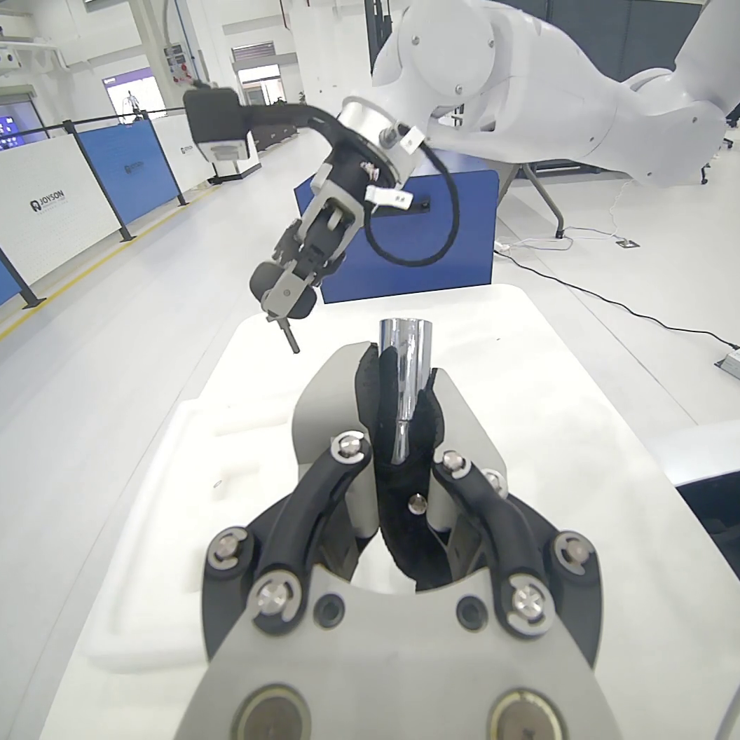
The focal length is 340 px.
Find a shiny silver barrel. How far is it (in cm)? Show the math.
Pixel: (408, 335)
Endpoints: (405, 319), (405, 459)
Size in pixels = 459 - 319 = 140 px
Actual size ~ 5.0 cm
Depth = focal length * actual size / size in pixels = 340 * 5.0 / 140 = 12.1 cm
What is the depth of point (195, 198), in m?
4.65
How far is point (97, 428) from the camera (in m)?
1.37
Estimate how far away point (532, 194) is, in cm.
330.6
